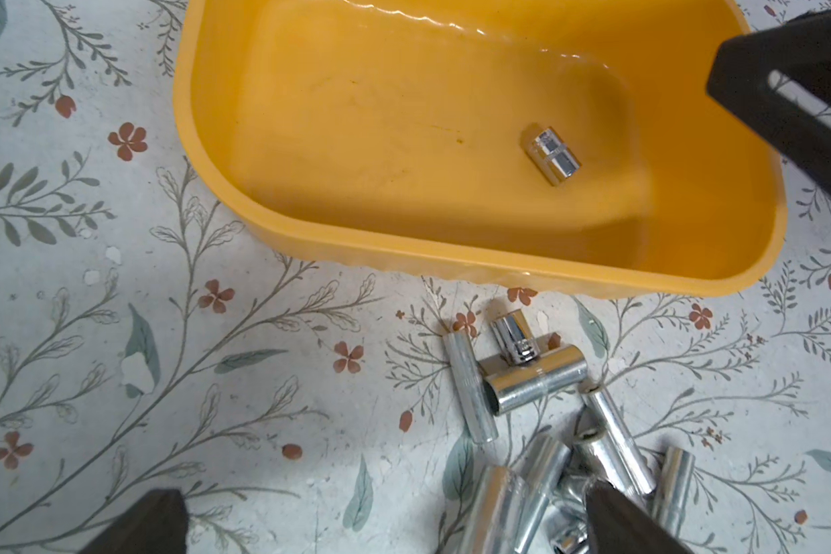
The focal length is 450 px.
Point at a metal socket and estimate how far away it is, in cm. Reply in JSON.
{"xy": [486, 550], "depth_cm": 16.9}
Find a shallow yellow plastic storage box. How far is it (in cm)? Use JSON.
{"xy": [415, 14], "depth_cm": 24.7}
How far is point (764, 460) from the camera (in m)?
0.224
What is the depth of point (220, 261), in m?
0.198
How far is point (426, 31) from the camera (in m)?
0.245
